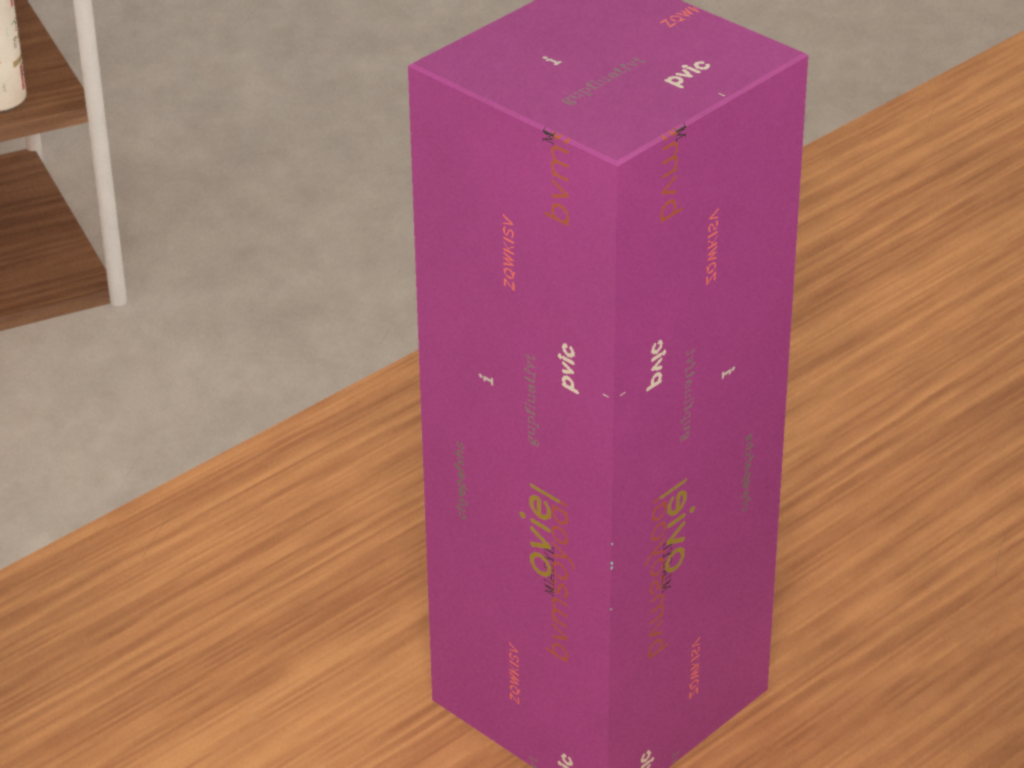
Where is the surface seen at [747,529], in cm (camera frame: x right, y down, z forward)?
(6.3, 3.9, 69.9)

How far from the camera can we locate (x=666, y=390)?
640 mm

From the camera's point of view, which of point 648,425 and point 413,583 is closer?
point 648,425

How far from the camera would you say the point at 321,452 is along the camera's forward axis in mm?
838

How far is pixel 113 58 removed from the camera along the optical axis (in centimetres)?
286.0

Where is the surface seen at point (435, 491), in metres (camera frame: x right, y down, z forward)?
(-0.020, 0.028, 0.695)

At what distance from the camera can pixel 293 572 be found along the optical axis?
79.1 centimetres

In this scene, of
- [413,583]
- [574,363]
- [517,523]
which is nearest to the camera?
[574,363]

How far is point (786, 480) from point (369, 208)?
181.4 cm

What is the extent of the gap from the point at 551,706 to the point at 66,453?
1.645m

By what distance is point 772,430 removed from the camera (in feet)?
2.252

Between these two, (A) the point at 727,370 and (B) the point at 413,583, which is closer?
(A) the point at 727,370

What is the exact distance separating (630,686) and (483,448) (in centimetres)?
7.5

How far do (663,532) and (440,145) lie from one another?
116 millimetres

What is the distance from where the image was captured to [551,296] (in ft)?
2.044

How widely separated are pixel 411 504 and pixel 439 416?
0.463 ft

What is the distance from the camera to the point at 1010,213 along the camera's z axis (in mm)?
946

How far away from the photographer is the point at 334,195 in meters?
2.632

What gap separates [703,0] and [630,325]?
238.1 centimetres

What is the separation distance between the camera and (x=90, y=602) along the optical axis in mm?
780

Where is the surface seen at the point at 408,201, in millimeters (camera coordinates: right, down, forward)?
(-103, -182, 2621)

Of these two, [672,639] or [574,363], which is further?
[672,639]

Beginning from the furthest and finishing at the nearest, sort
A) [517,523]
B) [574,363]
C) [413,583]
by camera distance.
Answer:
[413,583] > [517,523] > [574,363]
